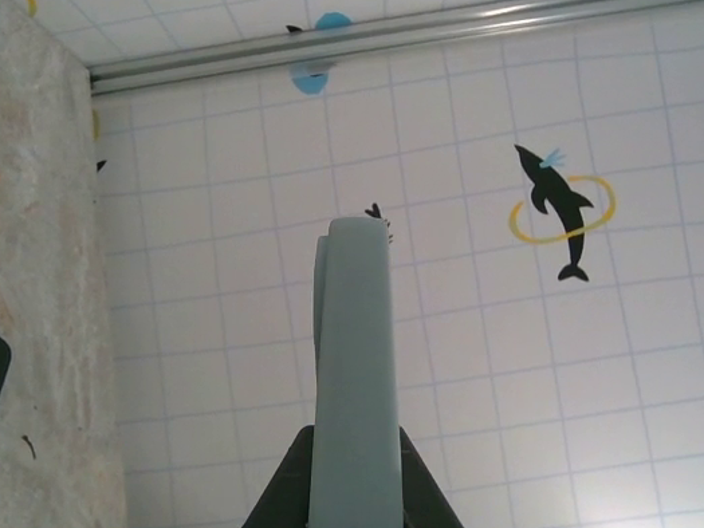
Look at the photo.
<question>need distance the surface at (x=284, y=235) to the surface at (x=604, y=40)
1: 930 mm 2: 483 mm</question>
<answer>2</answer>
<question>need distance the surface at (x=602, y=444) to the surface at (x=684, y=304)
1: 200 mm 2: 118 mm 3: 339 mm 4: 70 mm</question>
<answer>1</answer>
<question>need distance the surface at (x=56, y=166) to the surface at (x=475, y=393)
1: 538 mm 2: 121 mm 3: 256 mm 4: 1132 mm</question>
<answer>1</answer>
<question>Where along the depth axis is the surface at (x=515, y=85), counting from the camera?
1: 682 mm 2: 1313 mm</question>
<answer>1</answer>
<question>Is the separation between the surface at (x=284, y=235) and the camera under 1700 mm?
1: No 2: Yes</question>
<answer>2</answer>
